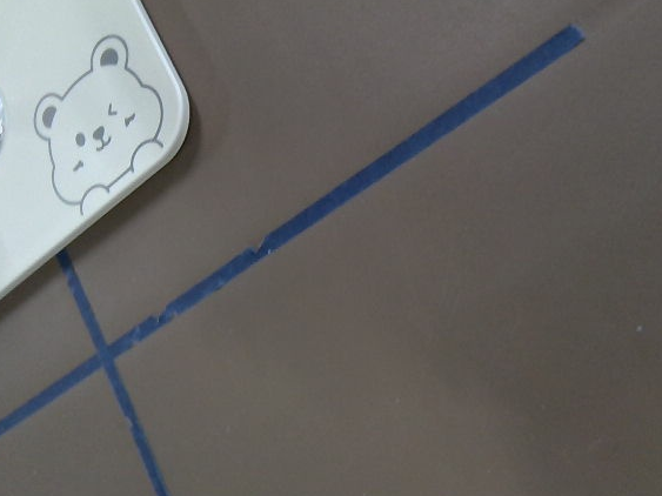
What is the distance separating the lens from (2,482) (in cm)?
39.0

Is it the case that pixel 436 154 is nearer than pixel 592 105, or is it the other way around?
pixel 592 105

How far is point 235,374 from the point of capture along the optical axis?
12.21 inches

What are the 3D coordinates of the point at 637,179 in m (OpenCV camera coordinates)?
(0.131, -0.029, 0.228)

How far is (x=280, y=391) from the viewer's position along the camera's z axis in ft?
0.98

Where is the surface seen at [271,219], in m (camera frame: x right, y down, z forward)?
(-0.033, -0.016, 0.302)

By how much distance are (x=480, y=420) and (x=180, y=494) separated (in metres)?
0.19

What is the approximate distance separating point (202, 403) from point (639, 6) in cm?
29.8

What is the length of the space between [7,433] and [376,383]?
282 millimetres

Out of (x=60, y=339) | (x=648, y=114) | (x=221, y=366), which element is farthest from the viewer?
(x=60, y=339)

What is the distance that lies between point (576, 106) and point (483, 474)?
0.570 feet

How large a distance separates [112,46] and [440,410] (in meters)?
0.30

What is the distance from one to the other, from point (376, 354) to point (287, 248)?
0.245 feet

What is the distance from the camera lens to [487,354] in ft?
0.83

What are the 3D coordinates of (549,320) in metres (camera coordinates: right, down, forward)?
(0.098, 0.033, 0.242)

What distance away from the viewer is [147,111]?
335 mm

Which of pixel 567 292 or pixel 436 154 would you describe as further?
pixel 436 154

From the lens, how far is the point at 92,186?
0.35 meters

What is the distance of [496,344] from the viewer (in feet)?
0.82

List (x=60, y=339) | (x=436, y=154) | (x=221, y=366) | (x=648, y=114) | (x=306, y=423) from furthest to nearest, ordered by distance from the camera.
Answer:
(x=60, y=339) > (x=221, y=366) > (x=306, y=423) > (x=436, y=154) > (x=648, y=114)

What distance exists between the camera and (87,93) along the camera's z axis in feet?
1.17

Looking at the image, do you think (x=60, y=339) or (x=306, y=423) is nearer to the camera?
(x=306, y=423)

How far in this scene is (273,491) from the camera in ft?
0.98
